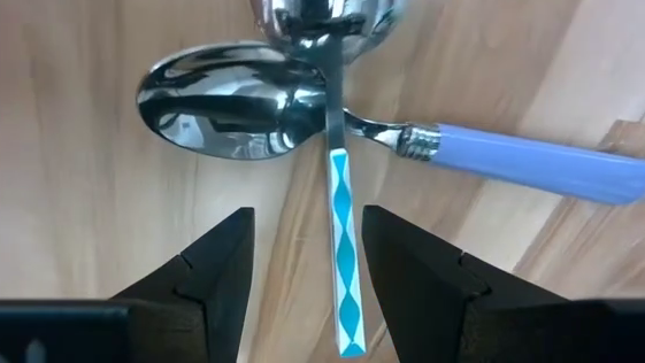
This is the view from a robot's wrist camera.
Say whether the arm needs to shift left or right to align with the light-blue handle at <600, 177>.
Right
